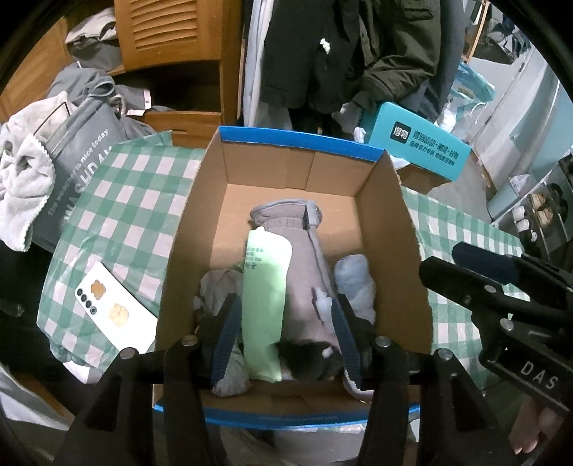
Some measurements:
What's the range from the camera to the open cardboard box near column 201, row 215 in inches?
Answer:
9.0 inches
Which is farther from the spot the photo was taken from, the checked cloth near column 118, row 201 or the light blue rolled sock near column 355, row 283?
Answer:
The checked cloth
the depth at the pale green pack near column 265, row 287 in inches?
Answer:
8.6 inches
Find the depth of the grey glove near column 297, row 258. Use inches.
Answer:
9.3 inches
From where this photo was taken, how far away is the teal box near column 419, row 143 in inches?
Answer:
18.1 inches
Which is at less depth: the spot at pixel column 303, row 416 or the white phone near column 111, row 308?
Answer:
The spot at pixel column 303, row 416
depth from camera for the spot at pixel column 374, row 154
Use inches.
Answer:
10.2 inches
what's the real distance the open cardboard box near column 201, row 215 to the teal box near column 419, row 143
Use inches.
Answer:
21.8 inches
